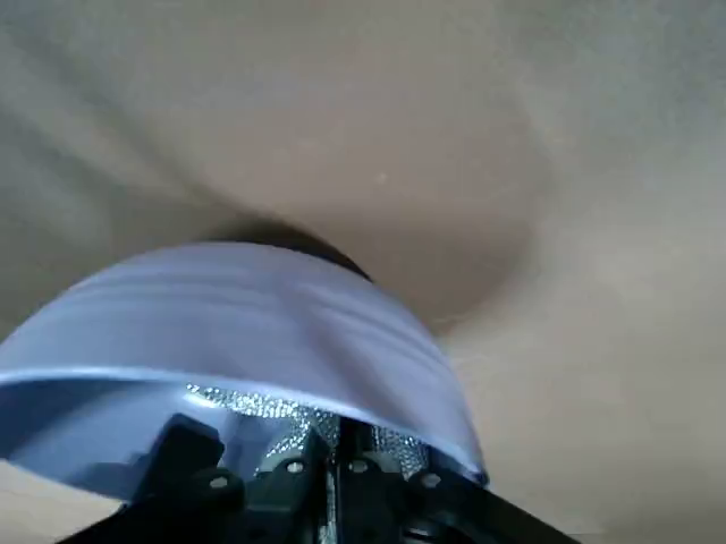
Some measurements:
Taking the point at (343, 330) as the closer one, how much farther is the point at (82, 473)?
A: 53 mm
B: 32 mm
A: 53 mm

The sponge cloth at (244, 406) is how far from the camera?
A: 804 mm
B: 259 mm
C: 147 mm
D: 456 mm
C: 147 mm

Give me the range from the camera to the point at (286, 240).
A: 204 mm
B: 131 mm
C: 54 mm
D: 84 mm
B: 131 mm

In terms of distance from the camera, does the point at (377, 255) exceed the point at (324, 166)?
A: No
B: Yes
B: Yes

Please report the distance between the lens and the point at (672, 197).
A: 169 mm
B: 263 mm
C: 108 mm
C: 108 mm

